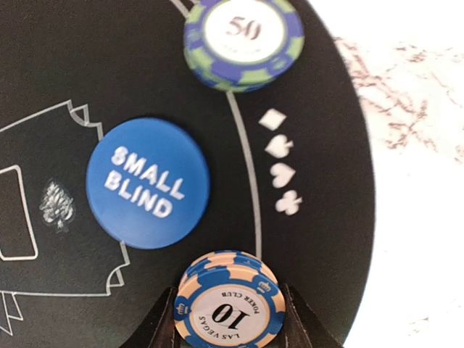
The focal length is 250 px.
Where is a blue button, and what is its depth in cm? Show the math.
Pixel: (148, 175)
Edge pixels: (147, 118), (147, 249)
Size in pixels = 249 - 118 = 131 px
True size ≈ 4.9 cm
Distance = focal length · true size / size in pixels = 250 · 4.9 / 131 = 9.4 cm
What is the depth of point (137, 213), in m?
0.089
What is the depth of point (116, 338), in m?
0.095
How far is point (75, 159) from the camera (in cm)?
9.2
